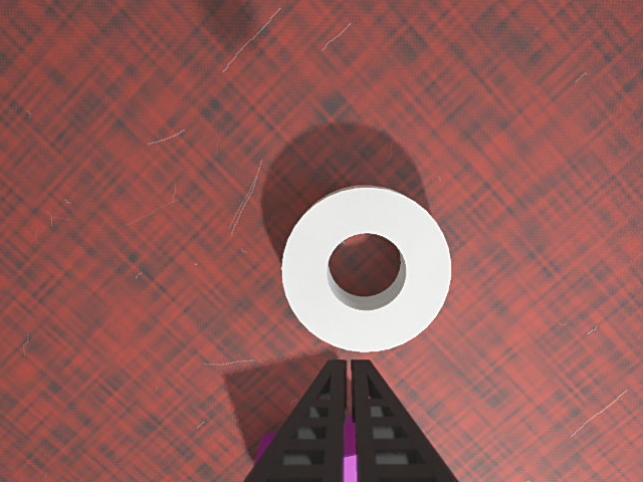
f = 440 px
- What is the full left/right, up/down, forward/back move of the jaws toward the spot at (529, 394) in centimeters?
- 8.5 cm to the right, 4.9 cm down and 7.3 cm forward
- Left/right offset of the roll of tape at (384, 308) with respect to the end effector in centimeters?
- 1.5 cm to the right
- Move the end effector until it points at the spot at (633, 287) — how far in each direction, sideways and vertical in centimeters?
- 12.7 cm to the right and 0.3 cm up
